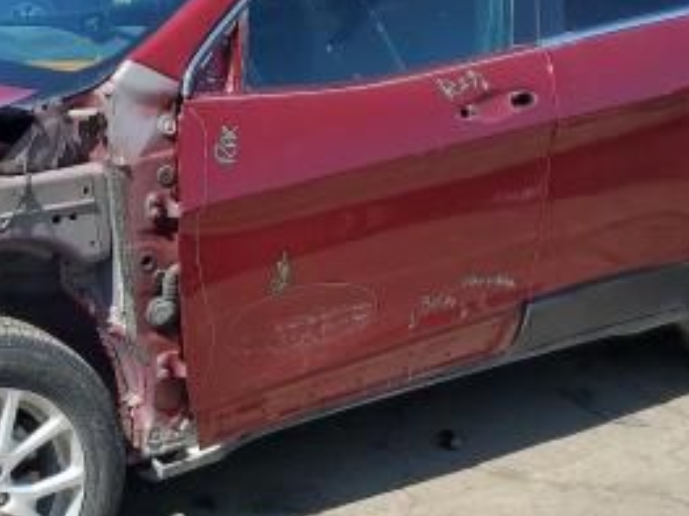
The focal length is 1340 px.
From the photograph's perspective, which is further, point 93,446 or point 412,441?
point 412,441

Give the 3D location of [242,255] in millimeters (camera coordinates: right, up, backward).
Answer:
(-245, 6, -3209)

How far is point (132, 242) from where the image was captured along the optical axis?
310 centimetres

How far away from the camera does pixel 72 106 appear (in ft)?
10.1

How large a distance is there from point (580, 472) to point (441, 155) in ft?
3.96

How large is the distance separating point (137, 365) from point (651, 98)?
173cm

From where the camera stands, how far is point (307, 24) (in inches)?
132

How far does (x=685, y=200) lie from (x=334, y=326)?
4.44ft

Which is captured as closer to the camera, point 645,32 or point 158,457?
point 158,457

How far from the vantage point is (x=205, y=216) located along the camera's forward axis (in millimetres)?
3130

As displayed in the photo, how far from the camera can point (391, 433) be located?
14.3 feet

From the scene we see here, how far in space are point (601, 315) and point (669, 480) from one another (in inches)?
20.7

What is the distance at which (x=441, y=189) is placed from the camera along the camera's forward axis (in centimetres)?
356

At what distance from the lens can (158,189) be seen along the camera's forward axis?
10.1 ft

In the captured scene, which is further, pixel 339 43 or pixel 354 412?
pixel 354 412

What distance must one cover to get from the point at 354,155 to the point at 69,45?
780 millimetres

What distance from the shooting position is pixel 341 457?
163 inches

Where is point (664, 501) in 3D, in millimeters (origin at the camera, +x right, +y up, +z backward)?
(908, -701, -4005)

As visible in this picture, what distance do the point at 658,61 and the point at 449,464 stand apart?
1332mm

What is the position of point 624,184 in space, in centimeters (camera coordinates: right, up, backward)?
(80, 21, -403)

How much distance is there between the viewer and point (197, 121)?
311cm
